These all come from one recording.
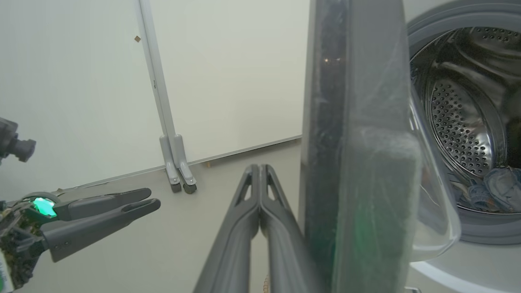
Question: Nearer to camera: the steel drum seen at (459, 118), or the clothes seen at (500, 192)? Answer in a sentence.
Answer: The clothes are closer.

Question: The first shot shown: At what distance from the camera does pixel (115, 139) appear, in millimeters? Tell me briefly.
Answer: 1006mm from the camera.

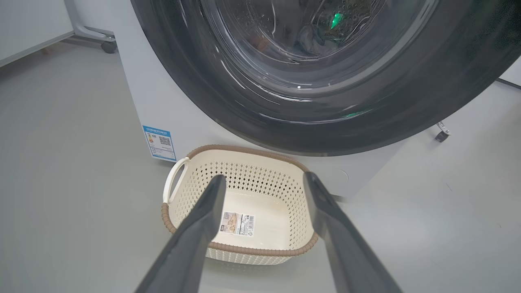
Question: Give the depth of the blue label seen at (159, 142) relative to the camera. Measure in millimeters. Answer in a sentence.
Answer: It's roughly 484mm from the lens.

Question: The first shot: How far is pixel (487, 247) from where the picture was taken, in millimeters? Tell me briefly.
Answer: About 293mm from the camera.

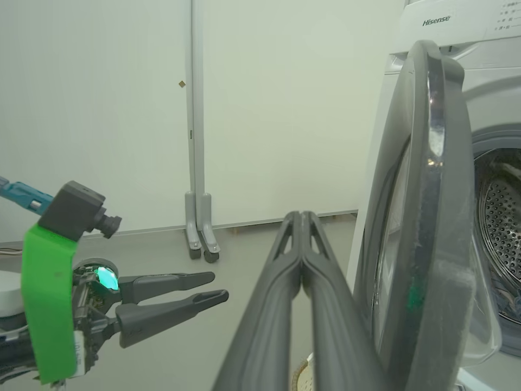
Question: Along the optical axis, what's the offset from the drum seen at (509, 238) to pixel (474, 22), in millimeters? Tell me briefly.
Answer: Approximately -158mm.

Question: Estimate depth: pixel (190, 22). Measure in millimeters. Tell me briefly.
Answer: About 944mm from the camera.

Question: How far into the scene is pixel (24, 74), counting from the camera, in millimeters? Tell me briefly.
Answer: 915mm or so.

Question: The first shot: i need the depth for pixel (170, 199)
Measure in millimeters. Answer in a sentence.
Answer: Pixel (170, 199) sits about 923mm away.

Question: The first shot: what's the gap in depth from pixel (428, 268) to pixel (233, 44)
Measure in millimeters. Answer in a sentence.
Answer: It's 642mm farther away.

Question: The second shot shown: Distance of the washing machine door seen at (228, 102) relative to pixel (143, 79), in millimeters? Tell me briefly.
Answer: Best guess: 168mm.

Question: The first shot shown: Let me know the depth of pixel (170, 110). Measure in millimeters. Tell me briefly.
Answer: Approximately 1027mm.

